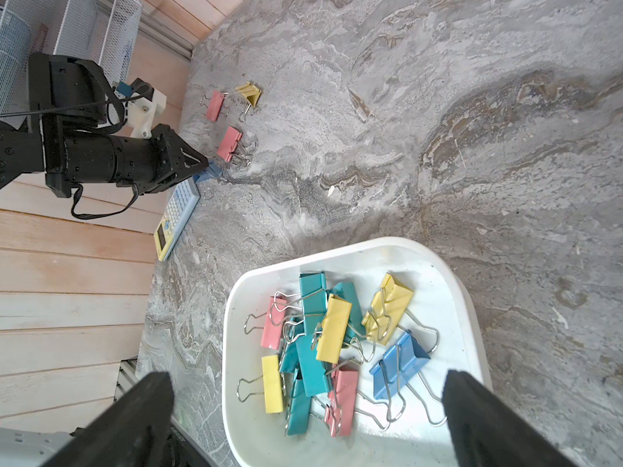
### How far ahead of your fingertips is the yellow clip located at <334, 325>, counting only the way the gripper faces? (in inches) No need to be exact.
About 5 in.

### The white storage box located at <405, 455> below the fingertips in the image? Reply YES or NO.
YES.

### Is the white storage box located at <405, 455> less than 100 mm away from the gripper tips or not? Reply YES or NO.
NO.

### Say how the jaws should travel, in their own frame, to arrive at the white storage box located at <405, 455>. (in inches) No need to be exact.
Right: 3 in, then down: 7 in, then forward: 3 in.

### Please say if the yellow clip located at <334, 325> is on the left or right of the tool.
Right.

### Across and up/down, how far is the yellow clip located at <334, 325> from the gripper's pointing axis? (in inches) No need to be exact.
Right: 1 in, then down: 4 in.

